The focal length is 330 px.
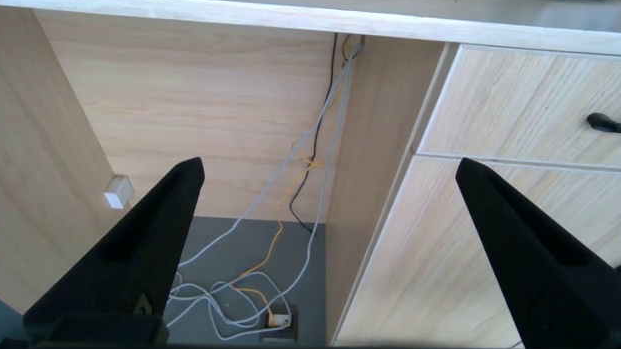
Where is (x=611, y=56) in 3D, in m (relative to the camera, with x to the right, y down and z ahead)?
(0.274, -0.107, 0.309)

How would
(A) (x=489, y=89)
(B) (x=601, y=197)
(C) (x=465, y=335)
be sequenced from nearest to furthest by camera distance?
(A) (x=489, y=89) < (B) (x=601, y=197) < (C) (x=465, y=335)

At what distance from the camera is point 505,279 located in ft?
0.370

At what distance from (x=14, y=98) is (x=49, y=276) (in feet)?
1.588

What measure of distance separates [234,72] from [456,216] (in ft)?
2.202

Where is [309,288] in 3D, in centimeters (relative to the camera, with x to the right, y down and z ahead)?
(0.0, 40.0, 116.1)

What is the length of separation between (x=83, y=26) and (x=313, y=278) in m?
0.992

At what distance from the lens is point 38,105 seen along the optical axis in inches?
32.84

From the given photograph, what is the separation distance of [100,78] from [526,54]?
3.261ft

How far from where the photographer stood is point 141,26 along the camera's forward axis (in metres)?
0.822

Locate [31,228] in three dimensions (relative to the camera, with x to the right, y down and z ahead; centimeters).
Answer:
(-70.7, 13.7, 85.0)

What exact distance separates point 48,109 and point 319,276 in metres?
0.942

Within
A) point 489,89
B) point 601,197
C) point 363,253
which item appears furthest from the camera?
point 363,253

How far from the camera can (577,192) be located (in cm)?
43.2

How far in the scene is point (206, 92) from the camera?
3.096 feet

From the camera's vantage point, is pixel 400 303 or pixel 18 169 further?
pixel 18 169

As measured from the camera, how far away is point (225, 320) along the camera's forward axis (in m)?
1.085

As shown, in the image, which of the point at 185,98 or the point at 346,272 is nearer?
the point at 346,272

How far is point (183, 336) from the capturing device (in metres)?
1.059

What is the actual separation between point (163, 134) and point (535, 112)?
3.229ft

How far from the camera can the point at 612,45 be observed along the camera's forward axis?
30.0cm

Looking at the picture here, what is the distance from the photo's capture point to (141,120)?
101.5 centimetres

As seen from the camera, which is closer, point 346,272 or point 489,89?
point 489,89
